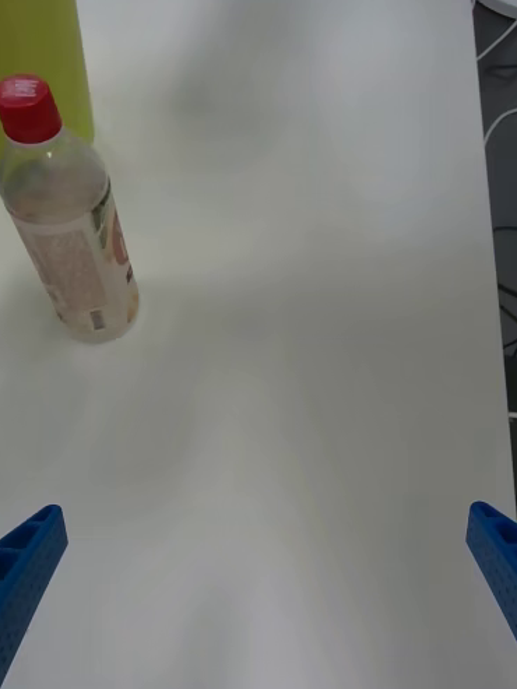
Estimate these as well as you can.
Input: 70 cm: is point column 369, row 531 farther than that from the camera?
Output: no
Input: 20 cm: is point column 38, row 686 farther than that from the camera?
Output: yes
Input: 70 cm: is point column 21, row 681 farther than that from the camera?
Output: no
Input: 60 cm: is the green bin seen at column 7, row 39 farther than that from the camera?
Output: no
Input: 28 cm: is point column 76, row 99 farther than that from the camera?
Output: yes
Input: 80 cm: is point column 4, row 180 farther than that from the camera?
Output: no
